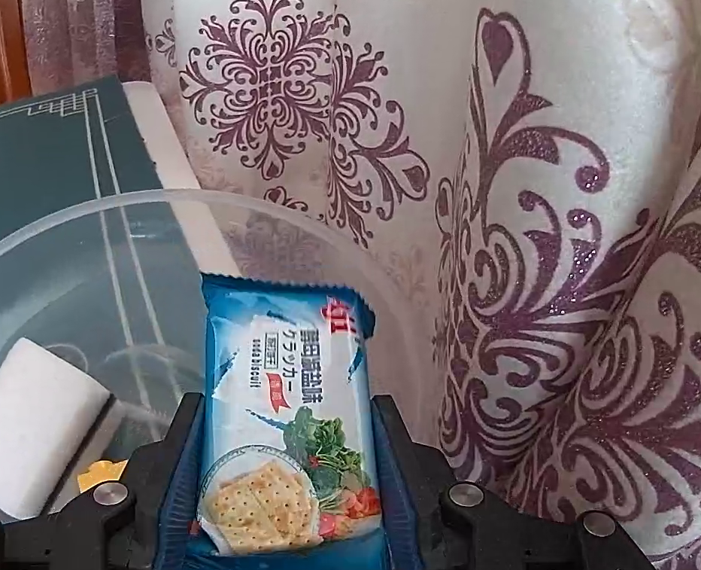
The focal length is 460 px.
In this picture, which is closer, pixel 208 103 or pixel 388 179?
pixel 388 179

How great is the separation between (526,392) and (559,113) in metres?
0.061

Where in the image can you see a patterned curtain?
[584,225]

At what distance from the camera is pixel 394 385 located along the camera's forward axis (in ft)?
0.575

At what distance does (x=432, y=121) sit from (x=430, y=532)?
13.7cm

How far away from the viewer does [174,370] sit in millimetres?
191

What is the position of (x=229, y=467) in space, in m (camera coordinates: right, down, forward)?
(-0.027, 0.042, 0.097)

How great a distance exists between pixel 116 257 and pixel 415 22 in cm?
19.0

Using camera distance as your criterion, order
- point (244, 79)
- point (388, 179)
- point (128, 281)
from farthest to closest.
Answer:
point (244, 79), point (128, 281), point (388, 179)

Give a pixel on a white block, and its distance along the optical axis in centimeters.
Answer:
[28, 429], 12.2 centimeters

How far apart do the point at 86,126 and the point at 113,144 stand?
63mm

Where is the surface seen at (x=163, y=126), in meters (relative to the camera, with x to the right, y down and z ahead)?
(-0.168, -0.147, 0.382)

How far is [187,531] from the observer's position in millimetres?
81

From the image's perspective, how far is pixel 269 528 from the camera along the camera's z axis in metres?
0.091

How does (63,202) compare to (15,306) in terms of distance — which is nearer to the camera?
(15,306)

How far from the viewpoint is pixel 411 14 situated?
0.483 ft

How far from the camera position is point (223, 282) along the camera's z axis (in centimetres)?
12.9

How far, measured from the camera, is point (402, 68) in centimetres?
16.3

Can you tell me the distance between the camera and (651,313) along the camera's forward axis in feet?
0.207
